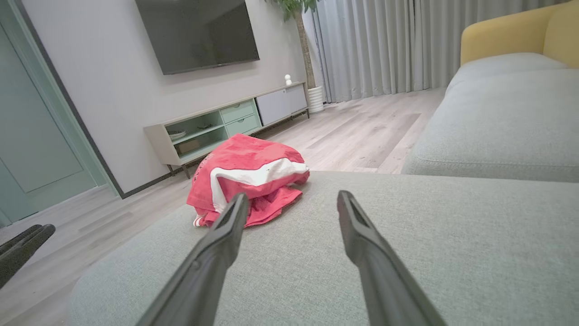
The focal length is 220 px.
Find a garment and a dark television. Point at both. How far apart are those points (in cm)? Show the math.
Garment: at (254, 165), depth ≈ 39.8 cm
Dark television: at (200, 32), depth ≈ 214.0 cm
Offset across the image ≈ 164.3 cm
Depth offset = 214.0 − 39.8 = 174.2 cm
Distance = √(offset across the image² + depth offset²) = √(164.3² + 174.2²) = 239.5 cm
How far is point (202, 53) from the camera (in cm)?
218.1
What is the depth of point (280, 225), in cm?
33.5
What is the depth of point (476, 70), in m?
1.420
